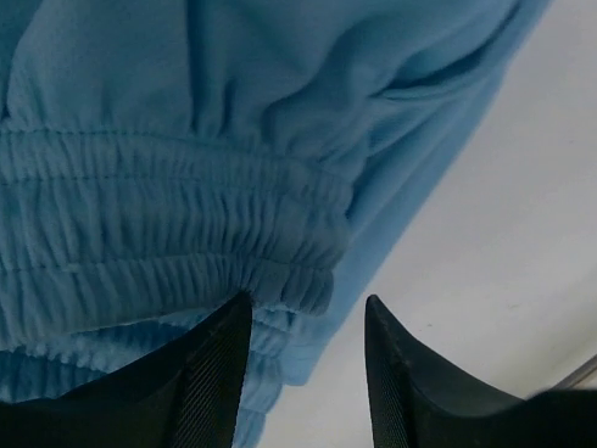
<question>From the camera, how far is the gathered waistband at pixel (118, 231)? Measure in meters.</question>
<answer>The camera is 0.116 m from the gathered waistband at pixel (118, 231).</answer>
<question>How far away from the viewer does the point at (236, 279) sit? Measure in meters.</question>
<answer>Approximately 0.140 m.</answer>
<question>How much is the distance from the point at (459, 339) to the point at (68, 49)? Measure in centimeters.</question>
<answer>It comes to 24.4 cm.</answer>
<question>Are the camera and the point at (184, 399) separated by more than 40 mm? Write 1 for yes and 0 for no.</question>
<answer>1</answer>
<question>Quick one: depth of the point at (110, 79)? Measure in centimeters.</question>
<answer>11.0 cm from the camera.</answer>
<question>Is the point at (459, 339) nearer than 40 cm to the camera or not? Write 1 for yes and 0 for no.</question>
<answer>1</answer>
